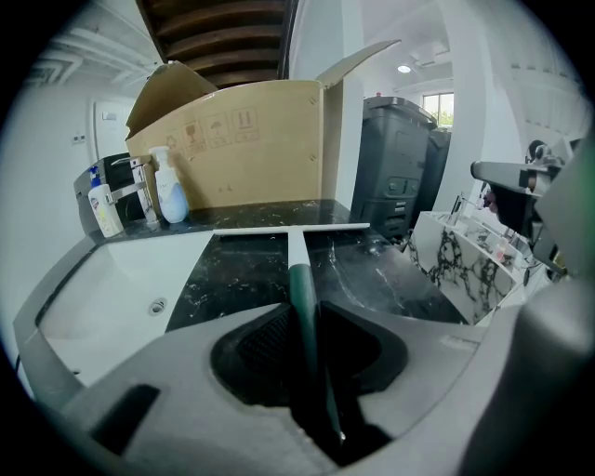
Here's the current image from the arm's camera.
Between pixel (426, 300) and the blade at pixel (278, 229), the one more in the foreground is pixel (426, 300).
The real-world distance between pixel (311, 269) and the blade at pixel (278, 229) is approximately 8.4 centimetres.
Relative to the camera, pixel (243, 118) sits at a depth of 22.2 centimetres.
